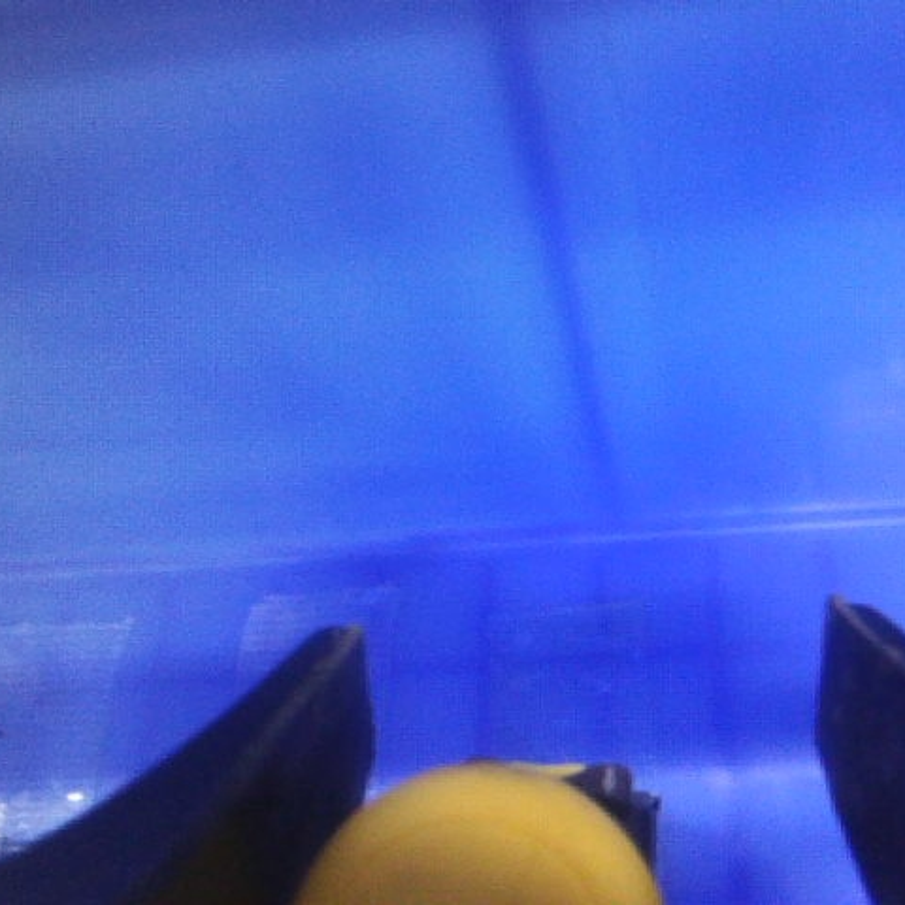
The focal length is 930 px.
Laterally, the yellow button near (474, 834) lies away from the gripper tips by 1.3 centimetres to the left.
